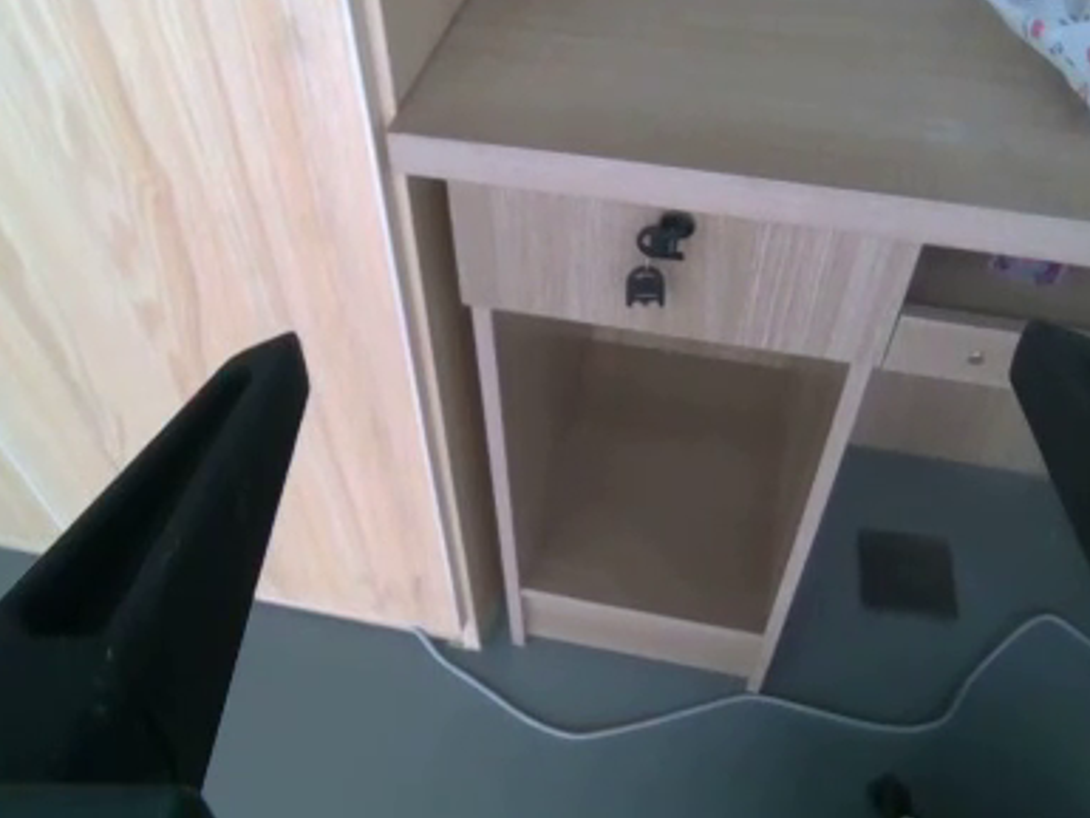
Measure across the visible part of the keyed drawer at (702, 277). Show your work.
Actual size ≈ 26.3 cm
Opposite edges: (457, 244), (875, 301)
Size in pixels = √((875 − 457)² + (301 − 244)²) = 422 px
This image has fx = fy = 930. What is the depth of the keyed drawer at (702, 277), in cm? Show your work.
Distance from the camera = focal length × actual size ÷ size in pixels = 930 × 26.3 ÷ 422 = 58.0 cm
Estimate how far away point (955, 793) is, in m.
0.95
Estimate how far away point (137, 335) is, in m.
0.69
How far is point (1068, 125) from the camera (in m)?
0.54
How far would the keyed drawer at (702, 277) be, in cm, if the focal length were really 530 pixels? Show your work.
Distance from the camera = focal length × actual size ÷ size in pixels = 530 × 26.3 ÷ 422 = 33.0 cm
